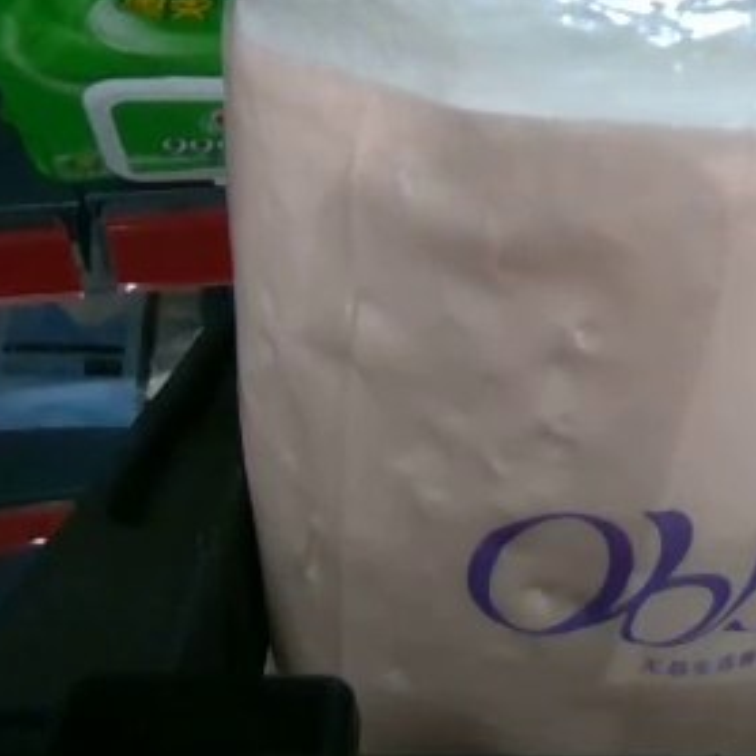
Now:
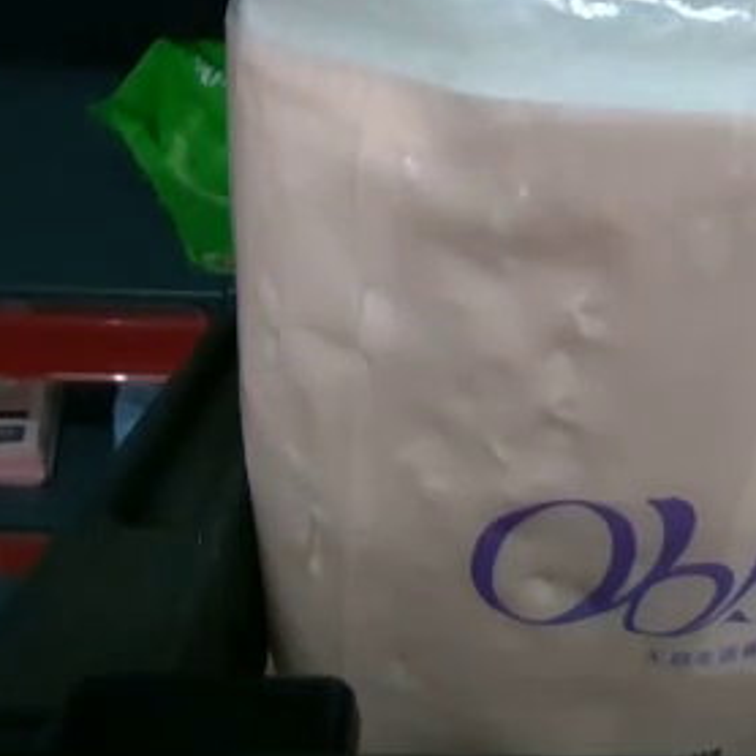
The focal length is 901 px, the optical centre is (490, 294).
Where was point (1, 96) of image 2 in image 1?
out of view
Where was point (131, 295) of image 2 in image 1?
out of view
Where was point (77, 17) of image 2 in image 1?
out of view
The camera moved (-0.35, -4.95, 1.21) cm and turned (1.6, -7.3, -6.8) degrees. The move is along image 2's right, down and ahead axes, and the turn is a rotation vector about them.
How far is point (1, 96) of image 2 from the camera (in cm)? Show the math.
In image 1: out of view, so can't triangulate
Depth by eye ≈ 46.7 cm
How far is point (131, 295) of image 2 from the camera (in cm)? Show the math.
In image 1: out of view, so can't triangulate
Depth by eye ≈ 41.5 cm
